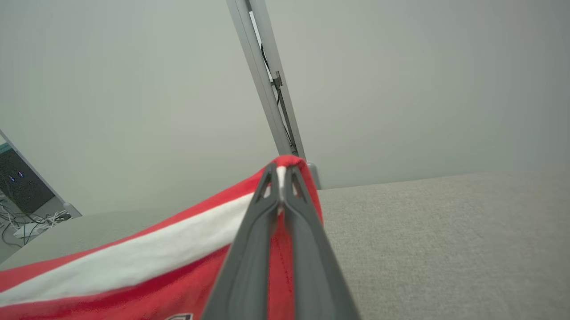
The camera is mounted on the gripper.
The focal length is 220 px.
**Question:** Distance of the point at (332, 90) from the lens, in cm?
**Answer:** The camera is 50.7 centimeters from the point at (332, 90).

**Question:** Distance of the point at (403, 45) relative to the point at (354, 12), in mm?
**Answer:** Estimated: 119 millimeters.

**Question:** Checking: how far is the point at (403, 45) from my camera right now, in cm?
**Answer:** Roughly 43.4 centimeters from the viewpoint.

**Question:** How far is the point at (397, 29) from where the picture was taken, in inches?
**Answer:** I'd estimate 16.6 inches.

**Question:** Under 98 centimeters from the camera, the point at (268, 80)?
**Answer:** Yes.

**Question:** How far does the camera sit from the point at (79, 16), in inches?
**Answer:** Maybe 19.7 inches.

